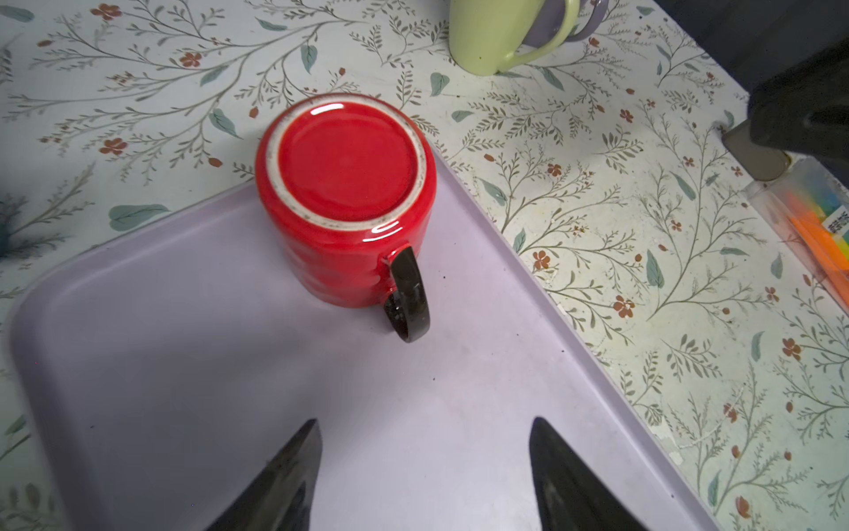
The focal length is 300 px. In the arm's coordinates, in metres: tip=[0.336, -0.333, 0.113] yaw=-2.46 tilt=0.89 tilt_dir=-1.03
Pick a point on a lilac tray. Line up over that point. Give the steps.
Lilac tray: pixel (178, 355)
Spot straight below the gripper: (395, 422)
Error right in the image ≈ -0.125 m
Error up in the image ≈ 0.033 m
Image right, in the arm's axes = (cos(yaw), sin(yaw)) = (cos(-2.46), sin(-2.46)) = (-0.777, -0.630)
Image up, in the arm's axes = (-sin(yaw), cos(yaw)) = (0.630, -0.777)
Move = error right × image right + error up × image up = -0.125 × (-0.777, -0.630) + 0.033 × (0.630, -0.777) = (0.118, 0.053) m
New position = tip + move = (0.336, -0.333) + (0.118, 0.053) = (0.454, -0.280) m
Distance to move = √(0.118² + 0.053²) = 0.129 m
Already lined up (within 0.02 m)? 0.129 ≥ 0.02, so no
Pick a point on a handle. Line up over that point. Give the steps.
Handle: pixel (405, 306)
Spot straight below the gripper: (395, 422)
Error right in the image ≈ -0.002 m
Error up in the image ≈ 0.050 m
Image right, in the arm's axes = (cos(yaw), sin(yaw)) = (cos(-2.46), sin(-2.46)) = (-0.777, -0.630)
Image up, in the arm's axes = (-sin(yaw), cos(yaw)) = (0.630, -0.777)
Move = error right × image right + error up × image up = -0.002 × (-0.777, -0.630) + 0.050 × (0.630, -0.777) = (0.033, -0.038) m
New position = tip + move = (0.336, -0.333) + (0.033, -0.038) = (0.369, -0.371) m
Distance to move = √(0.033² + (-0.038)²) = 0.050 m
Already lined up (within 0.02 m)? 0.050 ≥ 0.02, so no
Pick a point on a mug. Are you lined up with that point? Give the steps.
Mug: pixel (346, 167)
Spot straight below the gripper: (395, 422)
Error right in the image ≈ -0.033 m
Error up in the image ≈ 0.102 m
Image right, in the arm's axes = (cos(yaw), sin(yaw)) = (cos(-2.46), sin(-2.46)) = (-0.777, -0.630)
Image up, in the arm's axes = (-sin(yaw), cos(yaw)) = (0.630, -0.777)
Move = error right × image right + error up × image up = -0.033 × (-0.777, -0.630) + 0.102 × (0.630, -0.777) = (0.090, -0.058) m
New position = tip + move = (0.336, -0.333) + (0.090, -0.058) = (0.426, -0.391) m
Distance to move = √(0.090² + (-0.058)²) = 0.107 m
Lined up (within 0.02 m)? 0.107 ≥ 0.02, so no
